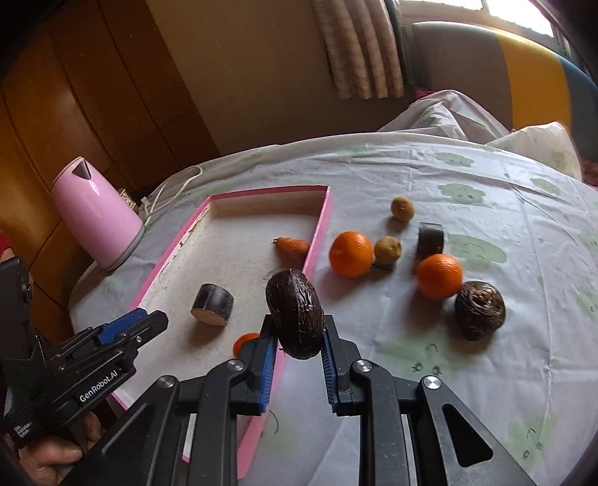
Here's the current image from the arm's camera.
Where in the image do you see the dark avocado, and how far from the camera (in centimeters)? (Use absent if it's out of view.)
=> (295, 313), 9.6 cm
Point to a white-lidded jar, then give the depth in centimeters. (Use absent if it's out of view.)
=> absent
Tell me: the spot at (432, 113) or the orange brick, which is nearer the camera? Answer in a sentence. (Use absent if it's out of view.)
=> absent
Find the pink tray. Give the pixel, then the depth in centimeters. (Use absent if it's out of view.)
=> (321, 224), 22.4 cm
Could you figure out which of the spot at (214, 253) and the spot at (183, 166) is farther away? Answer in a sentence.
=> That would be the spot at (183, 166).
